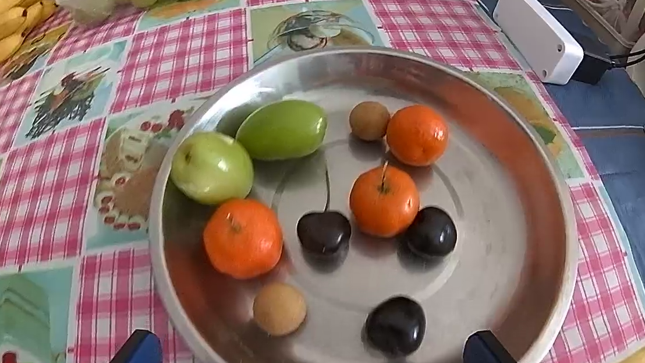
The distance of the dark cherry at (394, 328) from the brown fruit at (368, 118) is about 126 mm.
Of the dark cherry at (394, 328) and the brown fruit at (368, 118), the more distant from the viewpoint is the brown fruit.
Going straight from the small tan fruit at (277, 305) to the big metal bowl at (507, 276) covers 129 mm.
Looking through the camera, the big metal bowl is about 180 mm away.
